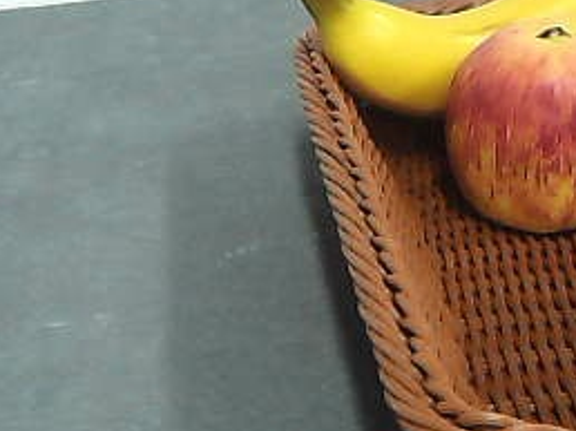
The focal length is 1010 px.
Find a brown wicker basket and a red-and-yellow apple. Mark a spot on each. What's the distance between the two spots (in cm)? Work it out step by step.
Brown wicker basket: at (485, 315), depth: about 33.1 cm
Red-and-yellow apple: at (550, 101), depth: about 33.2 cm
Offset across the image: about 7.3 cm
Depth offset = 33.2 - 33.1 = 0.1 cm
Straight-line distance = sqrt(offset across the image^2 + depth offset^2) = sqrt(7.3^2 + 0.1^2) = 7.3 cm
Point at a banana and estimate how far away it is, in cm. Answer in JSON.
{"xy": [396, 56], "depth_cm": 38.2}
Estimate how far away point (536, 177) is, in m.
0.34
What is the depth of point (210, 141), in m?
0.49
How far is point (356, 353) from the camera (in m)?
0.34
